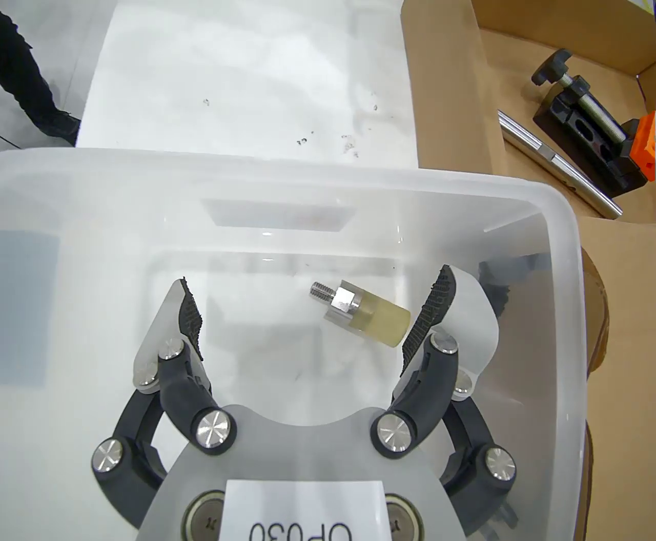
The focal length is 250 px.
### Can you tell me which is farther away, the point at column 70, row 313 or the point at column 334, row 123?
Looks like the point at column 334, row 123.

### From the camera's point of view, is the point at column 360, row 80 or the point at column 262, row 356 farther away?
Probably the point at column 360, row 80.

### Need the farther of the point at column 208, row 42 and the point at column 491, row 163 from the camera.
That would be the point at column 208, row 42.

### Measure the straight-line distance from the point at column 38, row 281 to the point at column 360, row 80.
Around 26 cm, point to point.

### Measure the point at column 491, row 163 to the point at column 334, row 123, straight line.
Estimated: 11 cm.

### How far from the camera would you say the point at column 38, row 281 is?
Somewhere near 15 cm.

